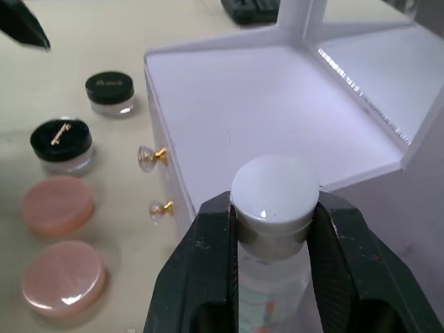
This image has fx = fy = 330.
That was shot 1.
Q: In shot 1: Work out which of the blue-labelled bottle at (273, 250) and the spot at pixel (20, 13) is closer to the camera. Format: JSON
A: {"result": "blue-labelled bottle at (273, 250)"}
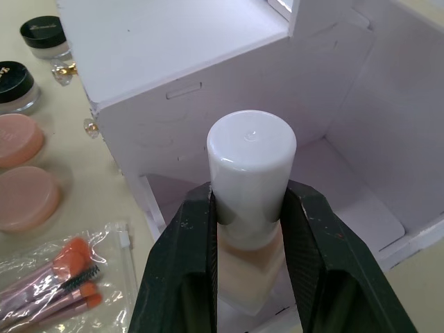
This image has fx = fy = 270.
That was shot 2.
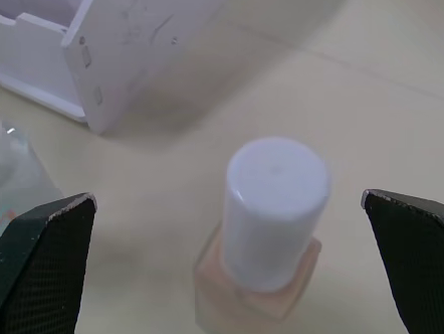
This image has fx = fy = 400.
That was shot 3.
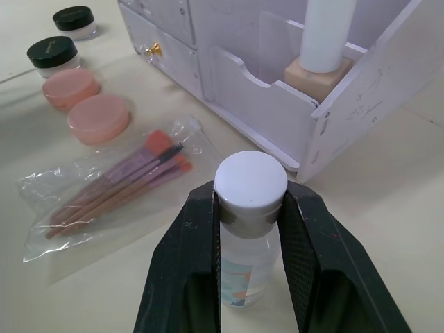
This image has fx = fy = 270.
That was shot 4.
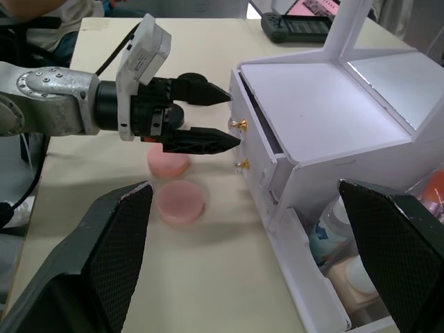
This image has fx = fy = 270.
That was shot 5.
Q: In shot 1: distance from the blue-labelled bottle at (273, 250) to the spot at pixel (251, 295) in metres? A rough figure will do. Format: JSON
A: {"result_m": 0.03}
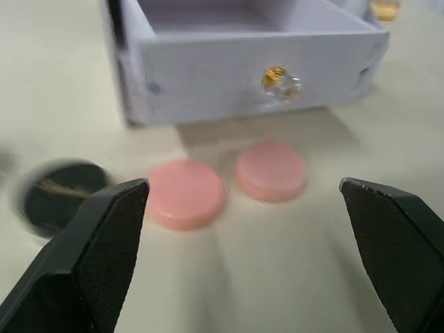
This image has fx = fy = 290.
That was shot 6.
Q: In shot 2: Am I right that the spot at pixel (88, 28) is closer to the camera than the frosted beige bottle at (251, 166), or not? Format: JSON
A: {"result": false}
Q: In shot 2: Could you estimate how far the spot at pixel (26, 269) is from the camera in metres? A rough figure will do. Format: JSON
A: {"result_m": 0.20}
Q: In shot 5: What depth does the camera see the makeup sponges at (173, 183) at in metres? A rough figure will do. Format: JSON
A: {"result_m": 0.32}
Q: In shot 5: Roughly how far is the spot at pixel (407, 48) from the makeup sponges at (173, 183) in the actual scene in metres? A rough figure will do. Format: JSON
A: {"result_m": 0.35}
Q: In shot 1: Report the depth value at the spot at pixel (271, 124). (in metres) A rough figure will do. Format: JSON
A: {"result_m": 0.19}
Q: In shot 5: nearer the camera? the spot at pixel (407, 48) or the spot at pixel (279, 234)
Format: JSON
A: {"result": "spot at pixel (279, 234)"}
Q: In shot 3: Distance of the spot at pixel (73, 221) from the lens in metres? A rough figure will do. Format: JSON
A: {"result_m": 0.08}
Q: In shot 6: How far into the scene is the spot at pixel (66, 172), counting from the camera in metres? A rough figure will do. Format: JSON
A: {"result_m": 0.19}
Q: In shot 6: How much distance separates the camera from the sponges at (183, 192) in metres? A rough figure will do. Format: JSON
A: {"result_m": 0.19}
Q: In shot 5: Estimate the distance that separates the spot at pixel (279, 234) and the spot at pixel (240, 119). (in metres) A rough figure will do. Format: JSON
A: {"result_m": 0.13}
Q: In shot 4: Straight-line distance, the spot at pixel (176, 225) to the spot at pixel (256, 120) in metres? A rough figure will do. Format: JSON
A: {"result_m": 0.15}
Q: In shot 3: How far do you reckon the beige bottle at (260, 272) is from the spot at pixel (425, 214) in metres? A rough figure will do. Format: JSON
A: {"result_m": 0.05}
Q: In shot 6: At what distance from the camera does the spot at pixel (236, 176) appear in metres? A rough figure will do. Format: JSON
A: {"result_m": 0.22}
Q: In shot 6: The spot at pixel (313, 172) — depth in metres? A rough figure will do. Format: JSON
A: {"result_m": 0.23}
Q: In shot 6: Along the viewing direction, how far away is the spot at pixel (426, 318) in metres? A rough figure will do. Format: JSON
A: {"result_m": 0.06}
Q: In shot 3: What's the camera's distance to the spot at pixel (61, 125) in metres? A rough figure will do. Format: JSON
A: {"result_m": 0.24}
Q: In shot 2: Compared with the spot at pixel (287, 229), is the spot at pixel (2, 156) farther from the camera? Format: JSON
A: {"result": true}
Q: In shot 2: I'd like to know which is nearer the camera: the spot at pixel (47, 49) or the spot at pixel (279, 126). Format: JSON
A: {"result": "spot at pixel (279, 126)"}
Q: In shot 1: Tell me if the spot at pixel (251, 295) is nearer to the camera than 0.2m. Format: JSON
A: {"result": true}
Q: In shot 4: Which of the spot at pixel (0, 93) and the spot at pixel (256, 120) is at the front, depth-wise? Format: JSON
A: {"result": "spot at pixel (256, 120)"}
